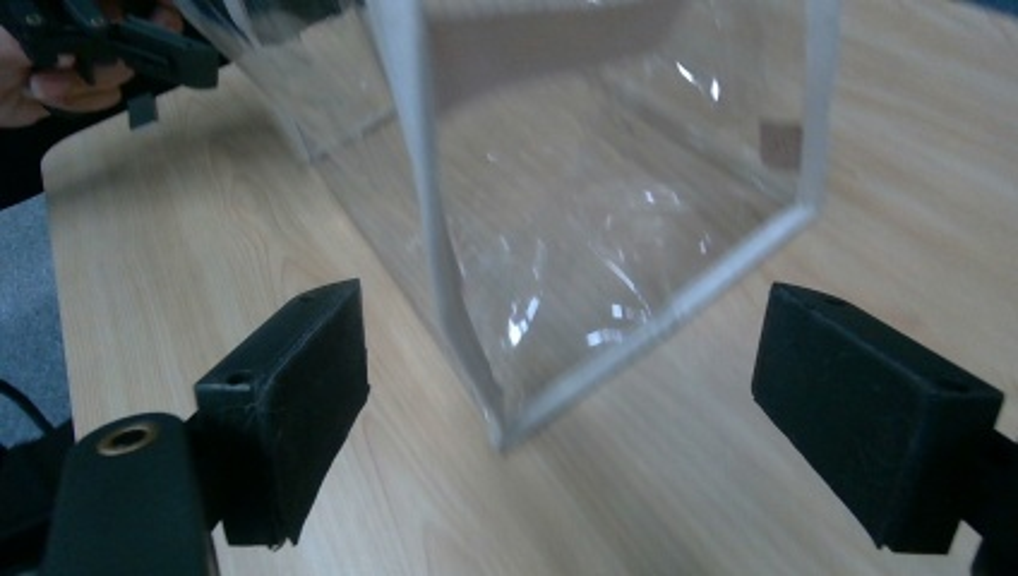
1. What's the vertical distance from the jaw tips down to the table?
about 4.9 inches
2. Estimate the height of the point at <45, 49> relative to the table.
about 4.8 inches
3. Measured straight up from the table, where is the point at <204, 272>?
about 0.0 inches
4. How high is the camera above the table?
about 8.7 inches
